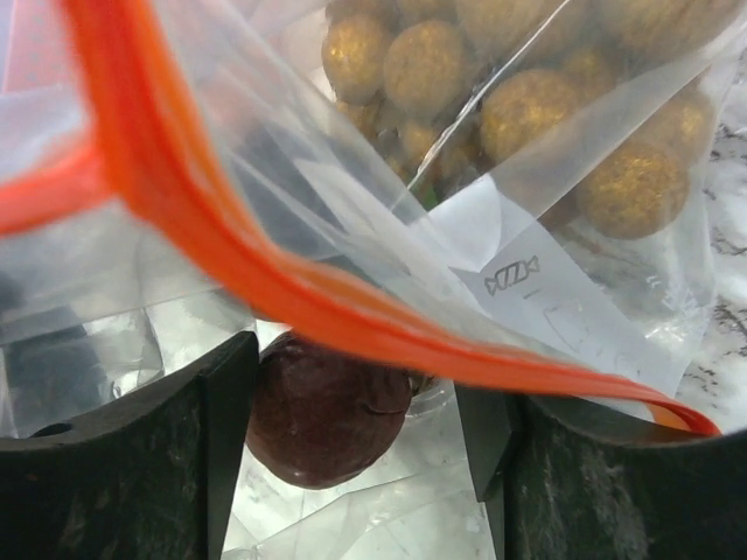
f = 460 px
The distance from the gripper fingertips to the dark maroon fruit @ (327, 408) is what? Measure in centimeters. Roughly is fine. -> Close to 3 centimeters.
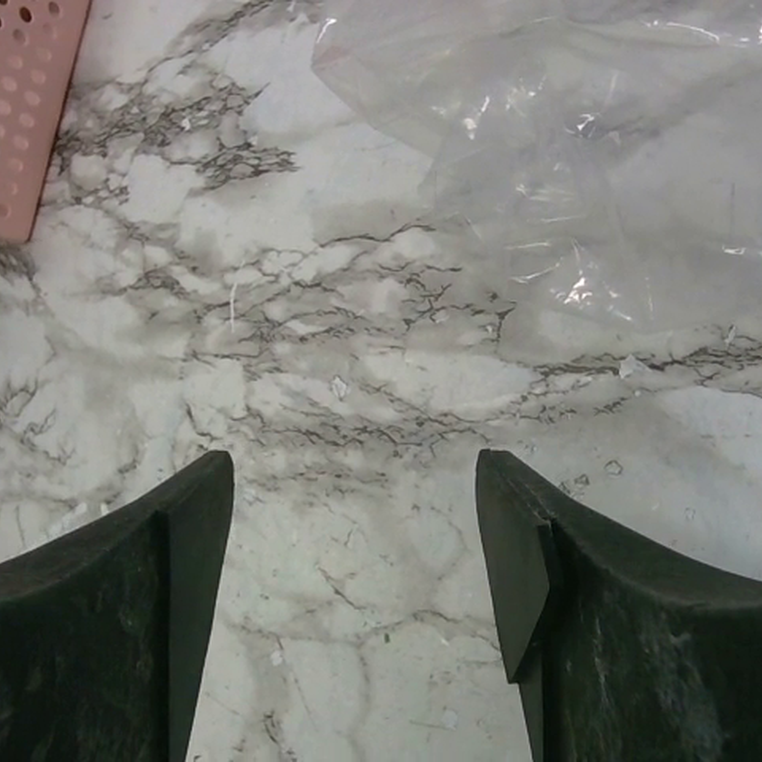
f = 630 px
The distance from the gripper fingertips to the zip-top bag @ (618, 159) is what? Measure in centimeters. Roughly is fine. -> Close to 17 centimeters.
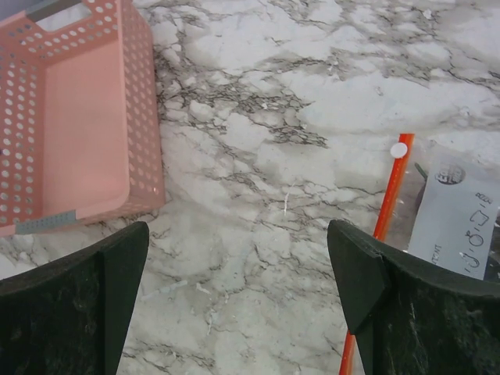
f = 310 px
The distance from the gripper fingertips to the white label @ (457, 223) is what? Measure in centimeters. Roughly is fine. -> Close to 19 centimeters.
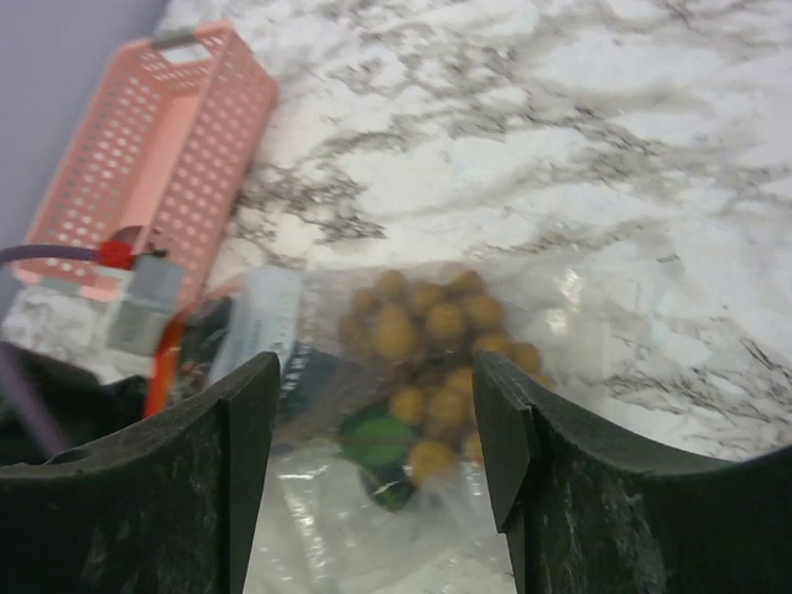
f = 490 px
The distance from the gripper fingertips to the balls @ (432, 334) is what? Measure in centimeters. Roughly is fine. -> Close to 15 centimeters.
